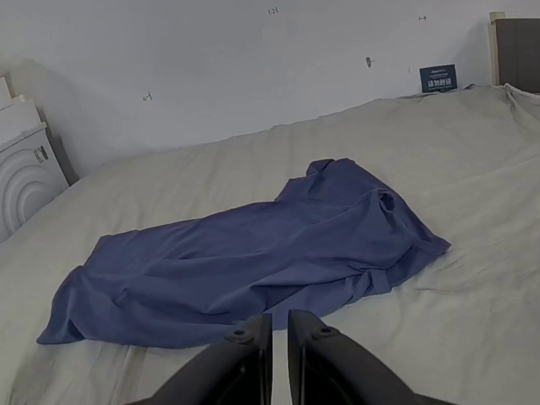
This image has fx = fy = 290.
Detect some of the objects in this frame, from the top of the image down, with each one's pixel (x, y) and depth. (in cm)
1. dark blue box: [439, 78]; 112.0 cm
2. blue cloth garment: [335, 236]; 41.9 cm

